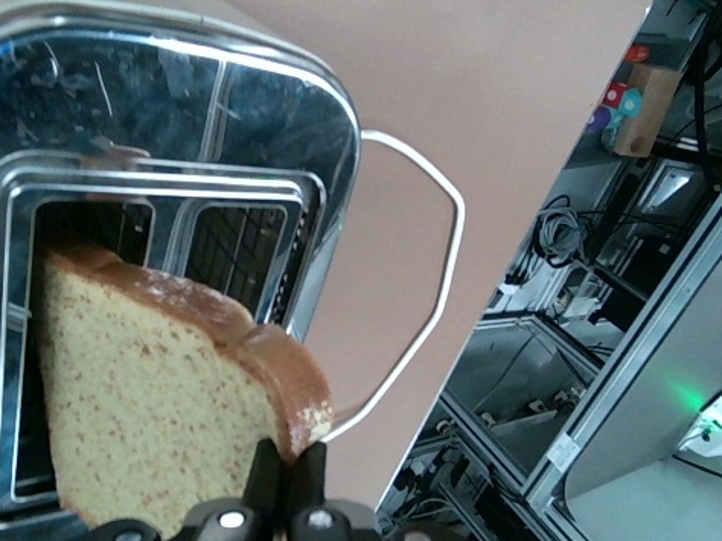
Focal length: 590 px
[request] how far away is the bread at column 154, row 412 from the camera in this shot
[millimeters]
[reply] ~181 mm
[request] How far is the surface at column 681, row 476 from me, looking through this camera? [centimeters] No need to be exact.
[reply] ~166 cm
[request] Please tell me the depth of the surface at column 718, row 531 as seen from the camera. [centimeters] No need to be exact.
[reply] ~152 cm
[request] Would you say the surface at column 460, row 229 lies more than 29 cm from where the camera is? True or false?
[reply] True
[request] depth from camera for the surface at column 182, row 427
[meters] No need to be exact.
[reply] ~0.17 m
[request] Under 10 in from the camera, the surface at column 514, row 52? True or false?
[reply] False
